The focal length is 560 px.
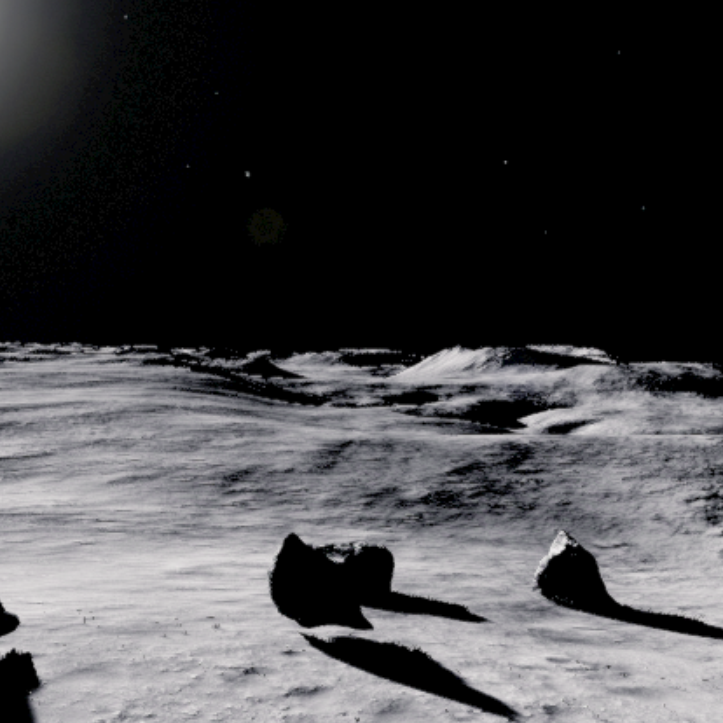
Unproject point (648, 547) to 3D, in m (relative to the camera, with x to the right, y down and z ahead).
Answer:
(17.21, 10.95, 34.70)

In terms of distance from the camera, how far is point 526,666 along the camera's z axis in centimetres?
1064

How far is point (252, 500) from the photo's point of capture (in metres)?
38.7

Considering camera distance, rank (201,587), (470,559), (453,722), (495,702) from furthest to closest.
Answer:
(470,559) → (201,587) → (495,702) → (453,722)

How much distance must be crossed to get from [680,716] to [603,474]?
4739 cm

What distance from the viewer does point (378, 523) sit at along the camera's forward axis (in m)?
35.8

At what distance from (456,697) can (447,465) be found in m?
45.7

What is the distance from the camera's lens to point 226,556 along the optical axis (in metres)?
23.3

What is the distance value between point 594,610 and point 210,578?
39.8ft

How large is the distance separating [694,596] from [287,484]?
2803cm

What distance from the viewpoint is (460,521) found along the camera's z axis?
37558 mm

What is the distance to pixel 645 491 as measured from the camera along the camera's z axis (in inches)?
1849

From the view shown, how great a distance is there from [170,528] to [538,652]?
20638mm

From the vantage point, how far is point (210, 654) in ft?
30.7

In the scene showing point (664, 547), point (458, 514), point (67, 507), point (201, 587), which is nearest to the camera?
point (201, 587)

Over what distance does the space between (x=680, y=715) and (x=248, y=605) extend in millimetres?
9398

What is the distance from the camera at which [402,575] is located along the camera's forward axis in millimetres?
22663

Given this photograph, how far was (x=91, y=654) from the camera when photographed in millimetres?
8903

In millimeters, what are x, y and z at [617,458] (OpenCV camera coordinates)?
(26318, 9737, 58483)

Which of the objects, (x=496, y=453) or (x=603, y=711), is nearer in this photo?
(x=603, y=711)

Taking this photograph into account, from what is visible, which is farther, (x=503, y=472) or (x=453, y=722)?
(x=503, y=472)

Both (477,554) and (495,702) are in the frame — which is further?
(477,554)

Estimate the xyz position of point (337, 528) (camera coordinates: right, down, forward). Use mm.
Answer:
(-1301, 9416, 33670)
